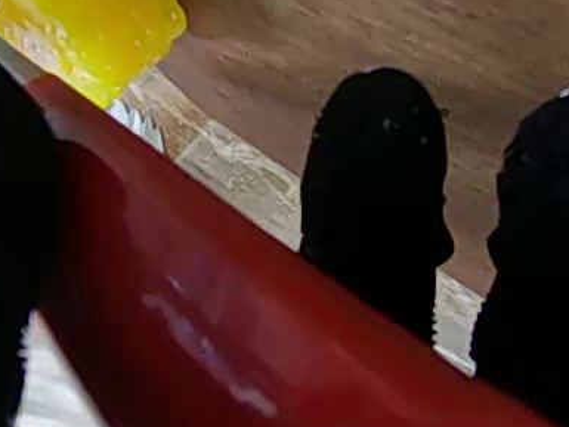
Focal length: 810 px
Estimate the true distance between pixel (501, 132) and pixel (541, 77).
Options: 2.3 centimetres | 8.9 centimetres | 4.5 centimetres | 17.6 centimetres

2.3 centimetres

Need depth of pixel (501, 132) from the camera.
Options: 15.7 centimetres | 7.8 centimetres

15.7 centimetres

Please tell me the depth of pixel (491, 173) as seen from the camera.
Options: 6.4 centimetres | 10.5 centimetres | 17.3 centimetres | 28.7 centimetres

17.3 centimetres

How far away does pixel (430, 77) sit from the point where this was shot?
Options: 26.0 centimetres | 15.8 centimetres

15.8 centimetres

How far away does pixel (287, 132) sit from the point where this was shot?
Options: 36.7 centimetres | 9.3 centimetres | 14.7 centimetres | 23.2 centimetres

23.2 centimetres

Who's farther from the camera here, pixel (265, 42) or pixel (541, 77)?
Options: pixel (265, 42) | pixel (541, 77)

pixel (265, 42)

